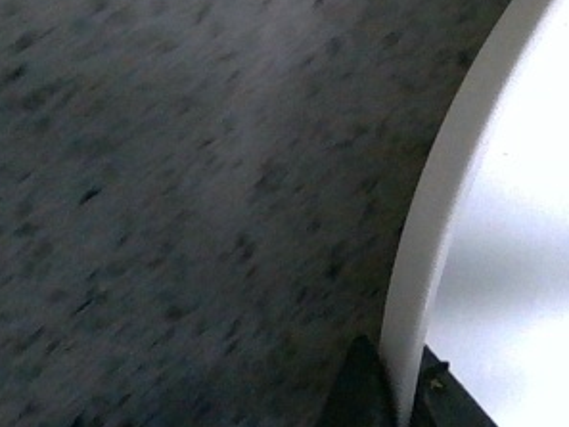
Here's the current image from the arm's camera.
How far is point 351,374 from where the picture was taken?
9.0 cm
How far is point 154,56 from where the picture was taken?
9.9 cm
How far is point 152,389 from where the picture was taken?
10.6 cm
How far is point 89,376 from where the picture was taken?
10.1 cm
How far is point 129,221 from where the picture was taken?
10.1 cm
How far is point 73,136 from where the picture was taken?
9.5 cm
